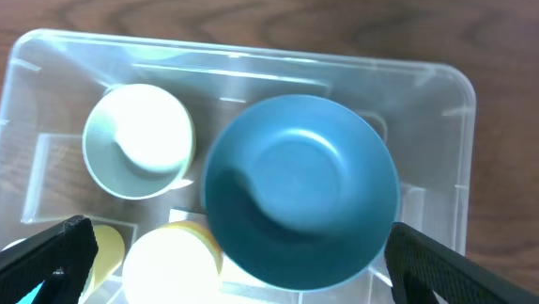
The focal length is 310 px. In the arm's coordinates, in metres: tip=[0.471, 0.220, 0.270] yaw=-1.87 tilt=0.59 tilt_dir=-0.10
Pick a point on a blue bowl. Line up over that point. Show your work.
Blue bowl: pixel (301, 182)
Where the gripper would land: (266, 198)
Gap right in the image ≈ 0.038 m
Gap up in the image ≈ 0.019 m
Image right, in the arm's axes = (cos(yaw), sin(yaw)) = (cos(-1.87), sin(-1.87)) = (-0.295, -0.956)
Image up, in the arm's axes = (-sin(yaw), cos(yaw)) = (0.956, -0.295)
Move = gap right · image right + gap up · image up = 0.038 · (-0.295, -0.956) + 0.019 · (0.956, -0.295) = (0.007, -0.042) m
New position = tip + move = (0.471, 0.220) + (0.007, -0.042) = (0.478, 0.178) m
Distance to move = √(0.007² + (-0.042)²) = 0.043 m
Lined up before moving (within 0.02 m)? 0.043 ≥ 0.02, so no
